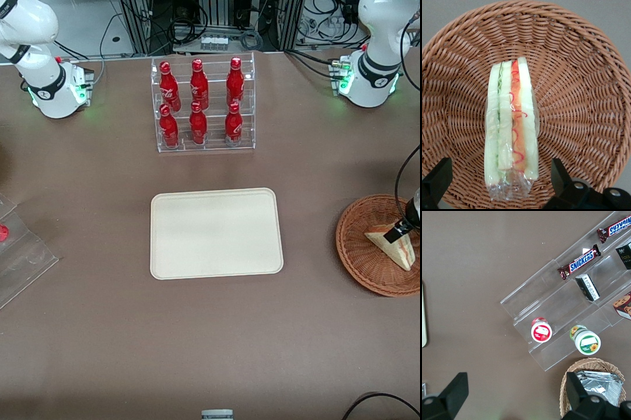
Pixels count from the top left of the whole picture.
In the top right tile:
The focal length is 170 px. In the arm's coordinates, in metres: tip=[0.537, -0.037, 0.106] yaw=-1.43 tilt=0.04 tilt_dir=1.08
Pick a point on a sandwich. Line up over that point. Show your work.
Sandwich: at (510, 130)
Going straight down, the gripper lands at: (502, 160)
Offset right in the picture ≈ 0.008 m
Offset up in the picture ≈ 0.030 m
Picture right, in the arm's axes = (cos(yaw), sin(yaw)) = (cos(-1.43), sin(-1.43)) = (0.140, -0.990)
Picture up, in the arm's axes = (-sin(yaw), cos(yaw)) = (0.990, 0.140)
Move = offset right * picture right + offset up * picture up = 0.008 * (0.140, -0.990) + 0.030 * (0.990, 0.140) = (0.031, -0.004) m
Goal = tip + move = (0.537, -0.037) + (0.031, -0.004) = (0.568, -0.041) m
Length of the move = sqrt(0.031^2 + (-0.004)^2) = 0.031 m
Lined up already (within 0.02 m)? 0.031 >= 0.02, so no
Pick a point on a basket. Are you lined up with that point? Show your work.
Basket: at (584, 87)
Going straight down, the gripper lands at: (502, 160)
Offset right in the picture ≈ 0.110 m
Offset up in the picture ≈ 0.067 m
Picture right, in the arm's axes = (cos(yaw), sin(yaw)) = (cos(-1.43), sin(-1.43)) = (0.140, -0.990)
Picture up, in the arm's axes = (-sin(yaw), cos(yaw)) = (0.990, 0.140)
Move = offset right * picture right + offset up * picture up = 0.110 * (0.140, -0.990) + 0.067 * (0.990, 0.140) = (0.082, -0.100) m
Goal = tip + move = (0.537, -0.037) + (0.082, -0.100) = (0.619, -0.137) m
Length of the move = sqrt(0.082^2 + (-0.100)^2) = 0.129 m
Lined up (within 0.02 m)? 0.129 >= 0.02, so no
